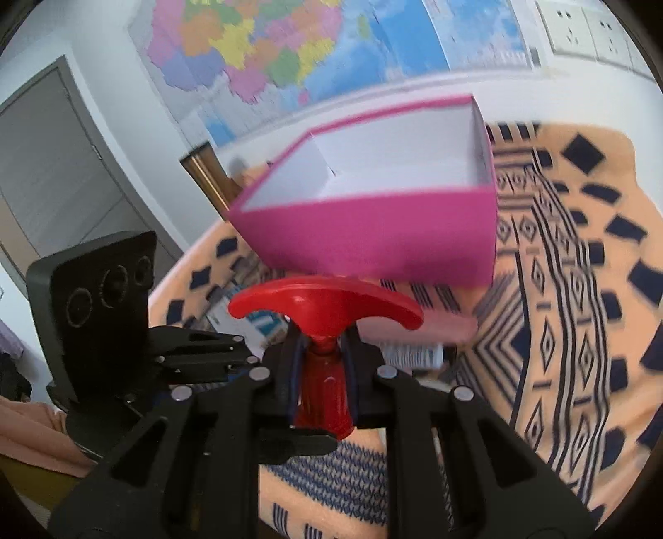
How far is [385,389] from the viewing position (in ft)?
0.233

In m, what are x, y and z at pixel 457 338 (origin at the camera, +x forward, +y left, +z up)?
(0.152, -0.094, -0.054)

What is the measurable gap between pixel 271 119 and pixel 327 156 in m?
0.175

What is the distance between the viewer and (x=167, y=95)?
21.91 inches

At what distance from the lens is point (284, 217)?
0.244 metres

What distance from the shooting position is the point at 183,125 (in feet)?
2.091

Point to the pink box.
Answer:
(373, 232)

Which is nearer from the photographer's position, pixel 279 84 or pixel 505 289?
pixel 505 289

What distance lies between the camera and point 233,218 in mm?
291

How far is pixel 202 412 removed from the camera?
60 mm

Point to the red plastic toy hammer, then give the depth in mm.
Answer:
(327, 328), 104 mm

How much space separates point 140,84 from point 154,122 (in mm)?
173

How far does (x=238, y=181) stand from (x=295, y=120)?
0.853 feet

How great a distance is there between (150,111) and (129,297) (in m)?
0.933

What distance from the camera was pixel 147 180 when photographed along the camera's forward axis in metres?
1.106

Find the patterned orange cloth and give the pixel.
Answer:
[580,332]

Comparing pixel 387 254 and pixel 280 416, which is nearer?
pixel 280 416

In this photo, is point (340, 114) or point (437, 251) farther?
point (340, 114)

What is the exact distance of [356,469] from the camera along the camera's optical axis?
13.3cm

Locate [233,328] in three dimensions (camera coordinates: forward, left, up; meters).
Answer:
(0.272, 0.101, -0.078)
